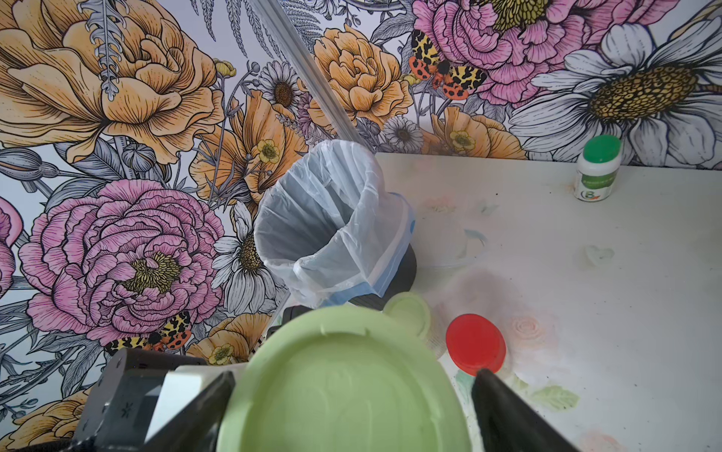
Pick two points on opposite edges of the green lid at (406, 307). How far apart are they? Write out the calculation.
True size ≈ 6.9 cm
Edges: (392, 296), (430, 327)
Size in pixels = √((430 - 392)² + (327 - 296)²) = 49 px
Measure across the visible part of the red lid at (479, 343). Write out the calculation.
True size ≈ 6.9 cm
Edges: (447, 347), (504, 340)
Size in pixels = √((504 - 447)² + (347 - 340)²) = 57 px
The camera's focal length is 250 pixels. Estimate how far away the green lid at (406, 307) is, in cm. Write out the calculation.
Distance from the camera = focal length × true size / size in pixels = 250 × 6.9 / 49 = 35.2 cm
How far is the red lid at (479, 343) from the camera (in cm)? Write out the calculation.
Distance from the camera = focal length × true size / size in pixels = 250 × 6.9 / 57 = 30.3 cm
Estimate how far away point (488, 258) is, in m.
0.489
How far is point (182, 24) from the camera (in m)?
0.485
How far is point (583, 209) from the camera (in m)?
0.446
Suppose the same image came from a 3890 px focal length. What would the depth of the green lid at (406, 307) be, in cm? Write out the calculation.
Distance from the camera = focal length × true size / size in pixels = 3890 × 6.9 / 49 = 547.8 cm
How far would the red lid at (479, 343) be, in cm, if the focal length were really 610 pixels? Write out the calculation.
Distance from the camera = focal length × true size / size in pixels = 610 × 6.9 / 57 = 73.8 cm
